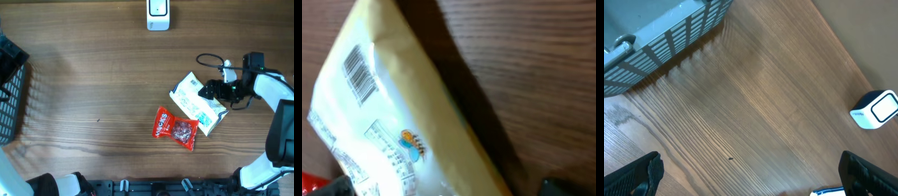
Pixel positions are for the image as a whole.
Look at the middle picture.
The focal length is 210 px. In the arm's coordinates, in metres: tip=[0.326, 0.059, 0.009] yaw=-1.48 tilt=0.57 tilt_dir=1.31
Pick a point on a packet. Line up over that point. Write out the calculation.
Packet: pixel (410, 124)
Where the gripper would land: (446, 186)
Gap right in the image ≈ -0.014 m
Gap up in the image ≈ 0.029 m
Image right, in the arm's axes = (cos(yaw), sin(yaw)) = (cos(-1.48), sin(-1.48)) = (0.091, -0.996)
Image up, in the arm's axes = (-sin(yaw), cos(yaw)) = (0.996, 0.091)
Move = gap right · image right + gap up · image up = -0.014 · (0.091, -0.996) + 0.029 · (0.996, 0.091) = (0.028, 0.017) m
New position = tip + move = (0.326, 0.059) + (0.028, 0.017) = (0.354, 0.076) m
Distance to move = √(0.028² + 0.017²) = 0.033 m
Lined up to begin with (within 0.02 m)? 0.033 ≥ 0.02, so no
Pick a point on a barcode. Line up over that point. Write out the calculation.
Barcode: pixel (359, 76)
Where the gripper would land: (446, 186)
Gap right in the image ≈ -0.044 m
Gap up in the image ≈ 0.048 m
Image right, in the arm's axes = (cos(yaw), sin(yaw)) = (cos(-1.48), sin(-1.48)) = (0.091, -0.996)
Image up, in the arm's axes = (-sin(yaw), cos(yaw)) = (0.996, 0.091)
Move = gap right · image right + gap up · image up = -0.044 · (0.091, -0.996) + 0.048 · (0.996, 0.091) = (0.044, 0.048) m
New position = tip + move = (0.326, 0.059) + (0.044, 0.048) = (0.370, 0.107) m
Distance to move = √(0.044² + 0.048²) = 0.065 m
Lined up to begin with (within 0.02 m)? 0.065 ≥ 0.02, so no
